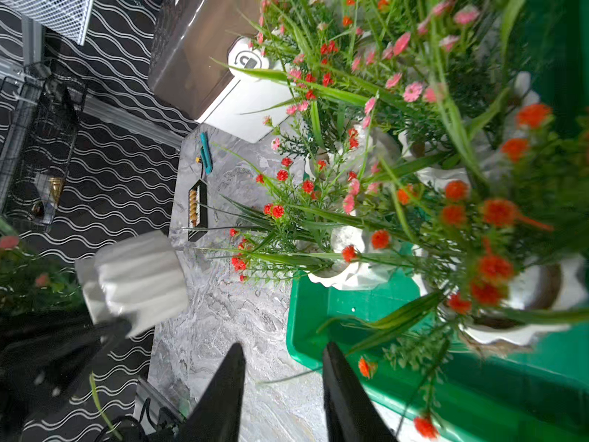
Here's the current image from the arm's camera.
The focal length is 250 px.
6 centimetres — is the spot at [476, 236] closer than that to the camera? No
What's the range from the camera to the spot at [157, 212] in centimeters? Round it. 84 centimetres
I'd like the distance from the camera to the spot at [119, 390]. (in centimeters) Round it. 67 centimetres
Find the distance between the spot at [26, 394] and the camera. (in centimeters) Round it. 18 centimetres
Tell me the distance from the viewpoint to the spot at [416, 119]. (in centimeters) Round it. 17 centimetres
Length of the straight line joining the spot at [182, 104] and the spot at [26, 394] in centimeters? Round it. 38 centimetres
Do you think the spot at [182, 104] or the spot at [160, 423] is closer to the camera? The spot at [182, 104]
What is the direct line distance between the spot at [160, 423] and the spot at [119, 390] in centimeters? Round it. 21 centimetres
